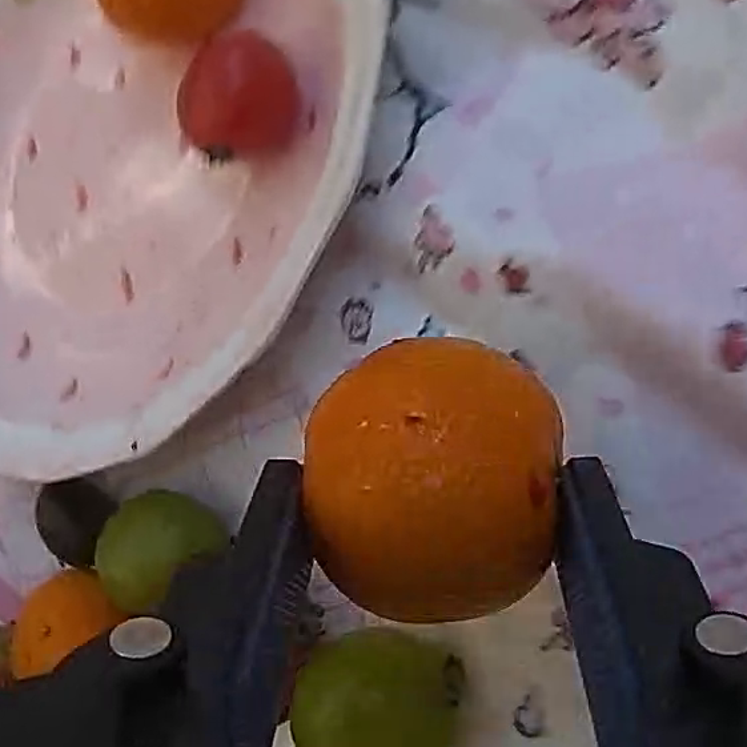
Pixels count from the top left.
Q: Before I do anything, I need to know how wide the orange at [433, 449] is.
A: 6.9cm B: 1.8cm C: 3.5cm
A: C: 3.5cm
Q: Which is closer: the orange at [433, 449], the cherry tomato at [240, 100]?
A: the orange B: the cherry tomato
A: A: the orange
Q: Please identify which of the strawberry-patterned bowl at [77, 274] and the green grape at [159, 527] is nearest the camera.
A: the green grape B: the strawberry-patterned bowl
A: A: the green grape
